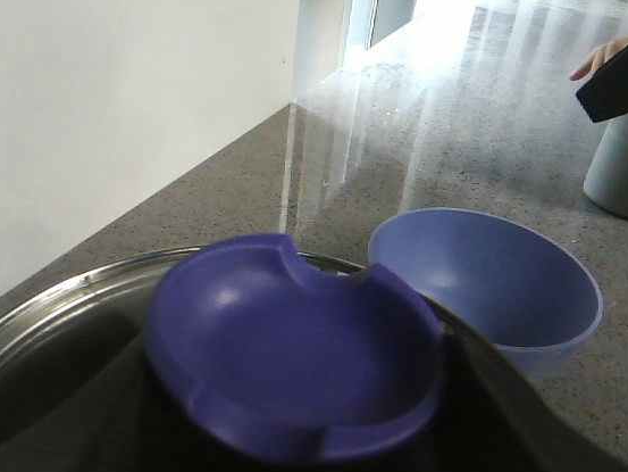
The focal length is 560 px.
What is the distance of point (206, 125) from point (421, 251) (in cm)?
27.7

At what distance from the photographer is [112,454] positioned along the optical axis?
3.23 inches

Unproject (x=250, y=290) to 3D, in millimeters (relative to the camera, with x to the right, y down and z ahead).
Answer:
(-14, 12, 126)

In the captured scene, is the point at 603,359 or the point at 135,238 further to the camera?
the point at 135,238

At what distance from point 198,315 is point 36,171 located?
0.32 m

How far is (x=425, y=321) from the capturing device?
0.388 ft

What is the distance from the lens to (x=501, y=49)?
3.720 feet

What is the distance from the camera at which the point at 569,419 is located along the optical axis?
361 millimetres

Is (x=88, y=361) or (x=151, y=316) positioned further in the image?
(x=88, y=361)

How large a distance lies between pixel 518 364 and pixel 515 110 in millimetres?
588

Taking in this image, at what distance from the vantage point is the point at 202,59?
530mm

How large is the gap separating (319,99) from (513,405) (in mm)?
732

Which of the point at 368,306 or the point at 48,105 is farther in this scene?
the point at 48,105

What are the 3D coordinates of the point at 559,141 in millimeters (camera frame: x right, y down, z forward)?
(326, -126, 748)

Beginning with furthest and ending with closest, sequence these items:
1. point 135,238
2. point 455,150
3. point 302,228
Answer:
point 455,150 > point 302,228 > point 135,238

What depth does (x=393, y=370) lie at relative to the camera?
114 mm

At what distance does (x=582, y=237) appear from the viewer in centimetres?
55.1

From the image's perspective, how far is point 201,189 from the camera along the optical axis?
542 millimetres

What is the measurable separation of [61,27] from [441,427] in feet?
1.19

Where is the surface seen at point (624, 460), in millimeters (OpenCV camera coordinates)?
(182, 131, 341)

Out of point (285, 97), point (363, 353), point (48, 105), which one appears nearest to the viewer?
point (363, 353)

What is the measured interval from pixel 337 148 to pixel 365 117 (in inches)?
4.33

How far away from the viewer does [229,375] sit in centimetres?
10.9
